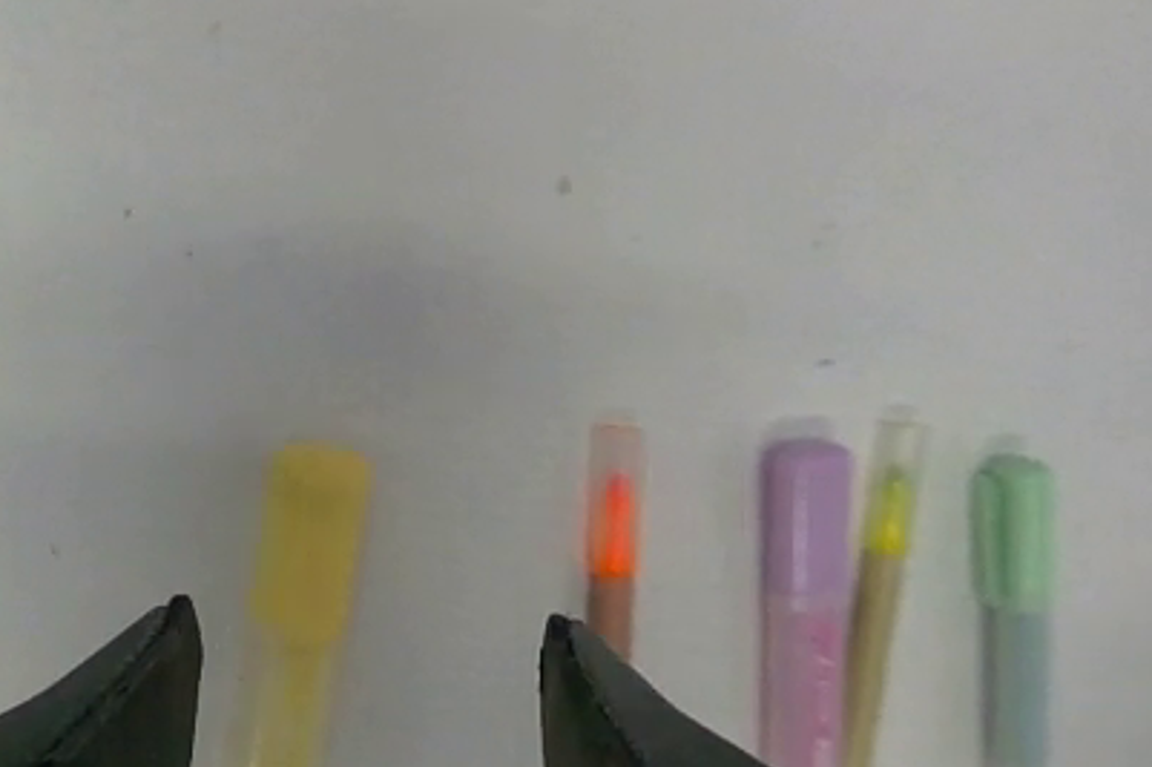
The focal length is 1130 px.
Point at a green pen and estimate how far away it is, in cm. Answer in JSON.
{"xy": [1012, 484], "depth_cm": 33.6}
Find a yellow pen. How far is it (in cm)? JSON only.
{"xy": [897, 461], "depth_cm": 33.5}
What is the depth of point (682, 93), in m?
0.29
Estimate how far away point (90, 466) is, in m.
0.25
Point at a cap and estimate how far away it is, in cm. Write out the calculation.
Location: (802, 469)
Opposite edges: (807, 438), (807, 593)
Span in the image = 593 - 438 = 155 px
Physical span: about 4.3 cm
Distance = focal length * physical span / span in the image = 1130 * 4.3 / 155 = 31.3 cm
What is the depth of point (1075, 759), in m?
0.38
